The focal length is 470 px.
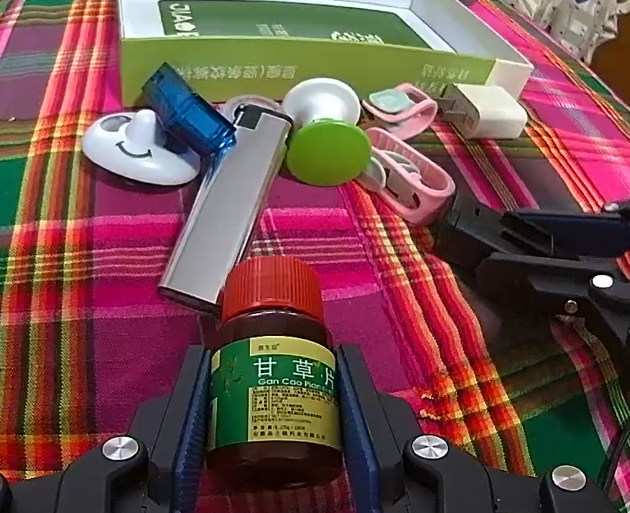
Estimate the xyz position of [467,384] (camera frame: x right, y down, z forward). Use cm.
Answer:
(5.1, 4.2, 14.5)

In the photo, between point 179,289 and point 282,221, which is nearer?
point 179,289

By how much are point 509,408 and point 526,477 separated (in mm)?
71

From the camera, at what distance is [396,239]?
179 mm

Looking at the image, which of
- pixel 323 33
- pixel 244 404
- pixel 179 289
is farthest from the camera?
pixel 323 33

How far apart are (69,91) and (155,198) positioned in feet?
0.284

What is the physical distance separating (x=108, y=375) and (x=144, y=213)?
0.062 m

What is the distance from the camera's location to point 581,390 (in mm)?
153

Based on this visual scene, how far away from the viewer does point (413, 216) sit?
185mm

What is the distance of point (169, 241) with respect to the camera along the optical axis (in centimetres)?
15.3

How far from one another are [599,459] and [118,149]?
0.205m

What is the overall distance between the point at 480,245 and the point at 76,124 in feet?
0.565

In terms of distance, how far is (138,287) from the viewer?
0.456ft

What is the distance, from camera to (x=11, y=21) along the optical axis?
0.739ft

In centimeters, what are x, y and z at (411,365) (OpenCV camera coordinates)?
(3.1, 3.5, 14.6)

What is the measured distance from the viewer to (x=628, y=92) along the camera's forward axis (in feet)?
2.966

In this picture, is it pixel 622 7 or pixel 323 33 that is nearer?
pixel 323 33

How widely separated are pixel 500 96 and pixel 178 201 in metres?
0.190

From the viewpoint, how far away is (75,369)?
0.117 meters

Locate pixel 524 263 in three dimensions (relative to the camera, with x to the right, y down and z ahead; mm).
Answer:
(73, 3, 152)

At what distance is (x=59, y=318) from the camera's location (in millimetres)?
125

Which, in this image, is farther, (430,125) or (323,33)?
(323,33)

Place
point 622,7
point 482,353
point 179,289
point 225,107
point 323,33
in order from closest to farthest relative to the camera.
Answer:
point 179,289, point 482,353, point 225,107, point 323,33, point 622,7
